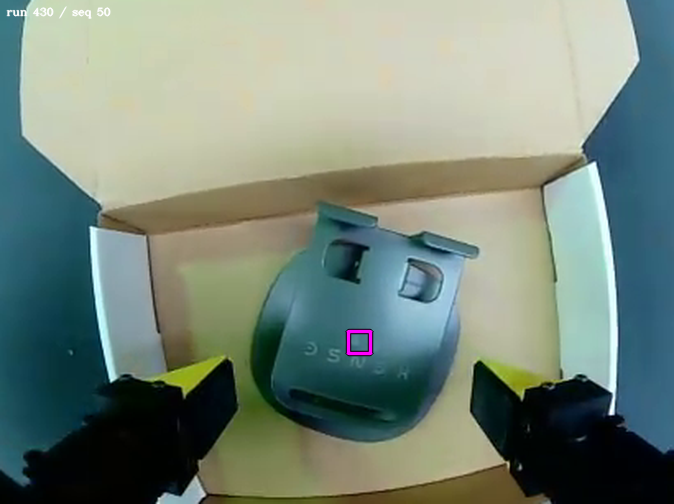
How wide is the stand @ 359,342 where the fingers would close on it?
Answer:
About 8.2 centimeters, judging by the image.
